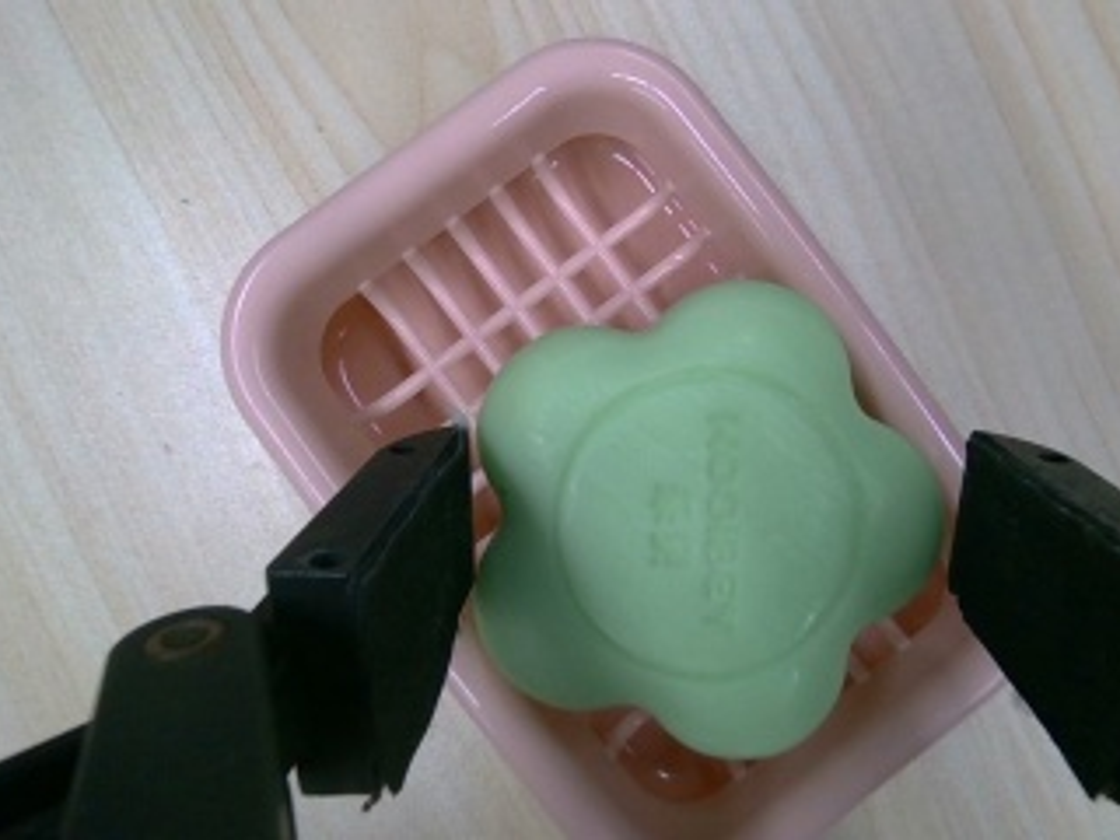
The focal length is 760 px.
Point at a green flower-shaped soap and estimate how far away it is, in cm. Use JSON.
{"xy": [719, 533], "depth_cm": 9.4}
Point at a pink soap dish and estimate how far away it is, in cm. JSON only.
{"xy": [575, 201], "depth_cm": 12.2}
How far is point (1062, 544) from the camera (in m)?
0.076
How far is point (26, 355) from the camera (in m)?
0.142
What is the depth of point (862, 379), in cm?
11.1
